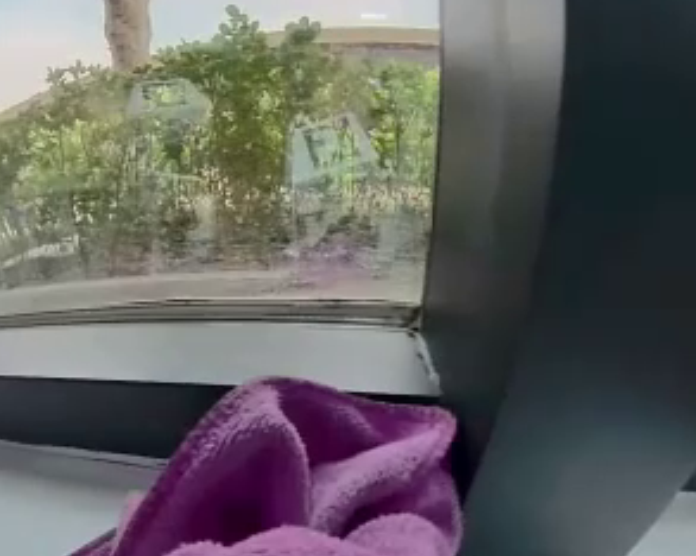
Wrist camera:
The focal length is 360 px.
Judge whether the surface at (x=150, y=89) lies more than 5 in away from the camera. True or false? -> true
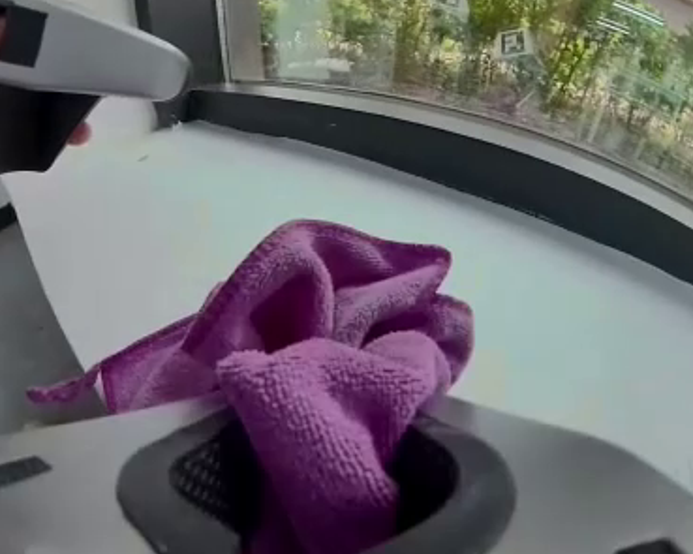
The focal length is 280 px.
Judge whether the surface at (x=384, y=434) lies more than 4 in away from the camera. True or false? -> false
